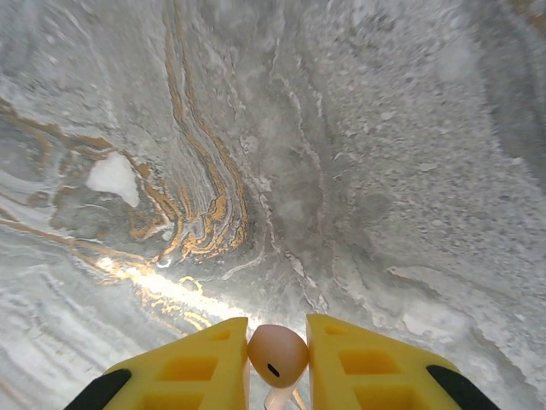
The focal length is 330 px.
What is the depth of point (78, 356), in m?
0.14
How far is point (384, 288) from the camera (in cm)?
12.6
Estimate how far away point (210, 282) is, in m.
0.13
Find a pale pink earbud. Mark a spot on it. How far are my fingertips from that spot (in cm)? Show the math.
Where the fingertips would meet: pixel (277, 331), depth ≈ 9.3 cm
Pale pink earbud: pixel (277, 353), depth ≈ 8.2 cm
Forward = object depth - fingertip depth = 8.2 - 9.3 = -1.1 cm
Right of the fingertips ≈ 0.0 cm
Down from the fingertips ≈ 0.1 cm
Straight-line distance = √(forward² + right² + down²) = √((-1.1)² + 0.0² + 0.1²) = 1.1 cm
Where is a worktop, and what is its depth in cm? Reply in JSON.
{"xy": [358, 154], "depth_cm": 11.8}
